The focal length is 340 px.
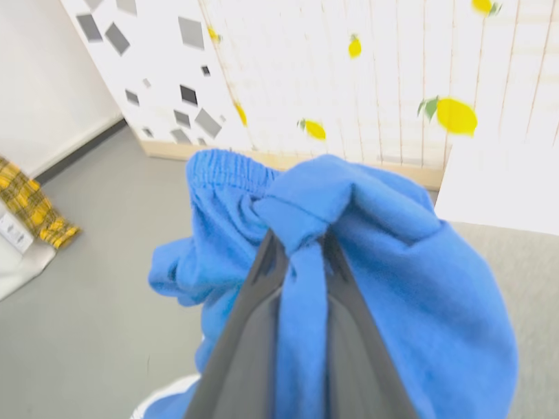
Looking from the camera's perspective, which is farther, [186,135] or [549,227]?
[186,135]

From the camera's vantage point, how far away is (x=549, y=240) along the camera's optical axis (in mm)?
254

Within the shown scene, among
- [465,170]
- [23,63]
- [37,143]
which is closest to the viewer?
[465,170]

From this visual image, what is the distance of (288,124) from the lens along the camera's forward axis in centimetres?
89.6

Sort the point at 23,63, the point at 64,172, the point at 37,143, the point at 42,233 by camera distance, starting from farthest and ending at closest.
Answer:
1. the point at 64,172
2. the point at 37,143
3. the point at 23,63
4. the point at 42,233

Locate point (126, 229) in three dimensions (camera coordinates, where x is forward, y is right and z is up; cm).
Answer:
(105.2, -47.6, -6.2)

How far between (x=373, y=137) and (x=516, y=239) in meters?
0.576

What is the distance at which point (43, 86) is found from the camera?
1.353m

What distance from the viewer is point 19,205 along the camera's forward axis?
945 millimetres

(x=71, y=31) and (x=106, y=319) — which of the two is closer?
(x=106, y=319)

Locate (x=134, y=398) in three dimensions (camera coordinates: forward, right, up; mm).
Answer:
(638, -278, -362)

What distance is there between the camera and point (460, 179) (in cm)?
63.8

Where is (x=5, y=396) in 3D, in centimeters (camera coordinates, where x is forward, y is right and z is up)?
(71.5, -59.9, -41.0)

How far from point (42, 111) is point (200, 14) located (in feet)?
3.243

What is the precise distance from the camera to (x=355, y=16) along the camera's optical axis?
634 mm

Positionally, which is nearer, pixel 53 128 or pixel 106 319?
pixel 106 319

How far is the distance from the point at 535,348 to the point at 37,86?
1.707m

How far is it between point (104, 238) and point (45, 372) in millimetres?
417

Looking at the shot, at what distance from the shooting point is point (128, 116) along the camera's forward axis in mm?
1216

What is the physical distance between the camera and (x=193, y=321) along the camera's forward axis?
0.739m

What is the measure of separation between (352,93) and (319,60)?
0.335 ft

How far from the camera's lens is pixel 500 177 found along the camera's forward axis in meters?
0.613

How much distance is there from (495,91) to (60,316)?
1107mm
